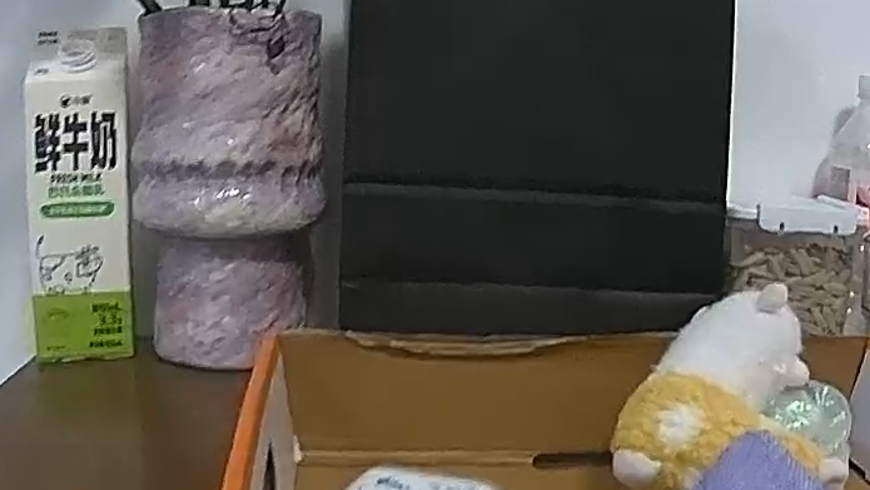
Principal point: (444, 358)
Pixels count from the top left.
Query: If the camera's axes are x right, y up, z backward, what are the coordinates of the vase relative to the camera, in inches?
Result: (-5.1, 6.2, -22.2)
